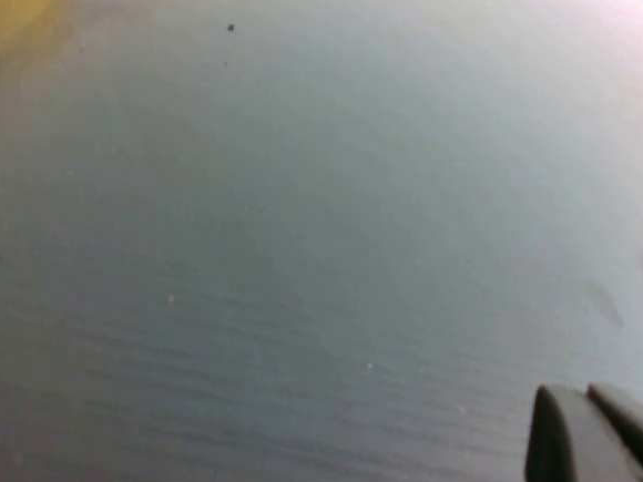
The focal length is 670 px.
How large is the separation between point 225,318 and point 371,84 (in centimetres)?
12.0

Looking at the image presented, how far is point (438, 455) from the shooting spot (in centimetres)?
13.0

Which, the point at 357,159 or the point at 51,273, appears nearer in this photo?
the point at 51,273

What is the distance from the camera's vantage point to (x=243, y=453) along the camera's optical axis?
0.11 meters

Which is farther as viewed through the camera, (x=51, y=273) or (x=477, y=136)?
(x=477, y=136)

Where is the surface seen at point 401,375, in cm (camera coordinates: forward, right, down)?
(14.0, 1.7, 2.8)

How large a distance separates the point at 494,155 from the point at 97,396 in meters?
0.15

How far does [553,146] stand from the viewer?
24.2cm

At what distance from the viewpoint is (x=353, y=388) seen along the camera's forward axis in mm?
132

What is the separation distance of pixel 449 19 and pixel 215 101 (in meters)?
0.15

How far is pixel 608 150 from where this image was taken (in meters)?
0.26

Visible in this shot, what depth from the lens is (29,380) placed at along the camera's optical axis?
0.359 feet

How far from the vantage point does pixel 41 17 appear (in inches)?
7.29

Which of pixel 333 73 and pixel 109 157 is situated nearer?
pixel 109 157

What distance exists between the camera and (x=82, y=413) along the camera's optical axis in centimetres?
10.9

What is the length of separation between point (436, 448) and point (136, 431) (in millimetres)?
57

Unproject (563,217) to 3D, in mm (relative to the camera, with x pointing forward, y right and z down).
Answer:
(210, 75, -7)

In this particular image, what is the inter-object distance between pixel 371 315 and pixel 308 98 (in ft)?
0.28

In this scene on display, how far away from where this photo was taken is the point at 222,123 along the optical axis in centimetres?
18.0

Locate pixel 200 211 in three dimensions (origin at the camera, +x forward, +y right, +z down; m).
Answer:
(0.153, -0.028, -0.007)

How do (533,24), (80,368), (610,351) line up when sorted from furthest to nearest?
(533,24) > (610,351) > (80,368)

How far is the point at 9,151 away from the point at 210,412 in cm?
7.4

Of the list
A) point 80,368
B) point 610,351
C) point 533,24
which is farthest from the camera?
point 533,24
